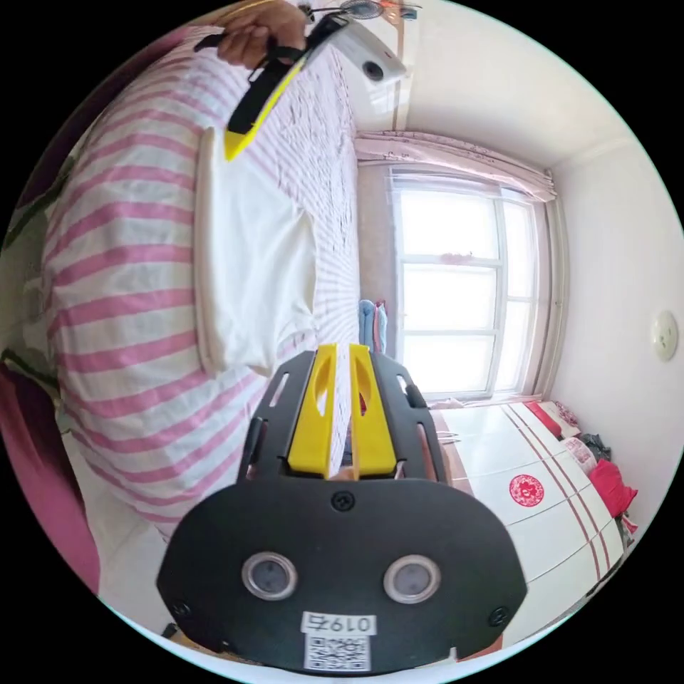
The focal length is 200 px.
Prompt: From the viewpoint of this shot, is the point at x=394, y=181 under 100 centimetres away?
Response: No.

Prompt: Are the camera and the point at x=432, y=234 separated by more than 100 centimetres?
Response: Yes.

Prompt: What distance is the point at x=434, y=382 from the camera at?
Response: 276 centimetres.

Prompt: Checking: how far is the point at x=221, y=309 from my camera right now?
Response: 18 centimetres.

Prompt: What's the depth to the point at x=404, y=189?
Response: 201 centimetres.

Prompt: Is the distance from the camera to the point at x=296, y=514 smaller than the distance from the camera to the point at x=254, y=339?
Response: Yes.

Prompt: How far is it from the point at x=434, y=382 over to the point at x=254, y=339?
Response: 296 centimetres.

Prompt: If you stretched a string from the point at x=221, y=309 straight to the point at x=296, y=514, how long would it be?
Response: 20 centimetres.

